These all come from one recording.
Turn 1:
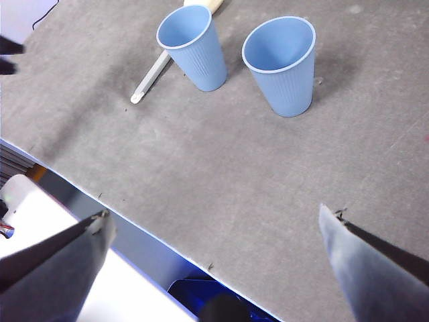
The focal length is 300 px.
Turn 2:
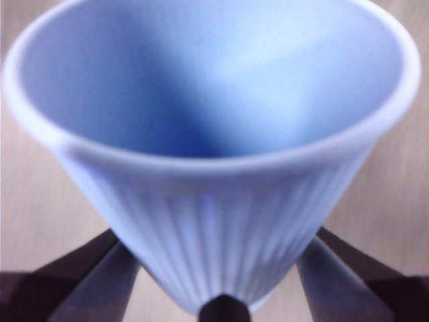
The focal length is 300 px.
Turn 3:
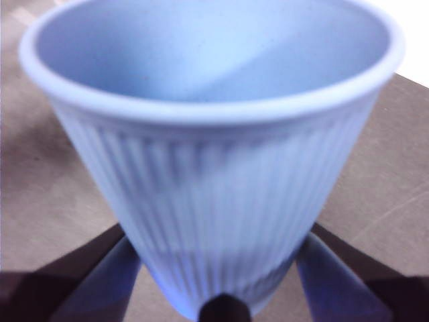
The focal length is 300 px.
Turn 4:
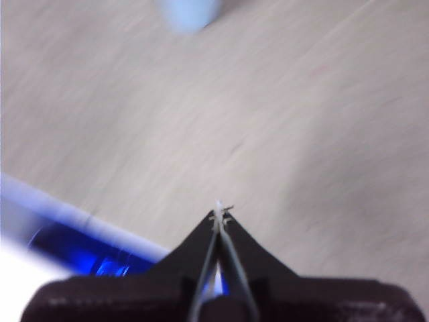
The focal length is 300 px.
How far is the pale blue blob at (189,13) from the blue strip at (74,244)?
about 26.6 centimetres
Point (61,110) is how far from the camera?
about 33.4 centimetres
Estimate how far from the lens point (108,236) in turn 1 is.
about 12.2 centimetres
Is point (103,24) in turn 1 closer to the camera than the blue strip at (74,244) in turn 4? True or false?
false
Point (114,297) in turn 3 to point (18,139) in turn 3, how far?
about 48.2 centimetres
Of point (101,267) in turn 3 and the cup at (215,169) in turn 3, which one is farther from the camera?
point (101,267) in turn 3
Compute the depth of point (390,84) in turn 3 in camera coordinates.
about 69.0 centimetres
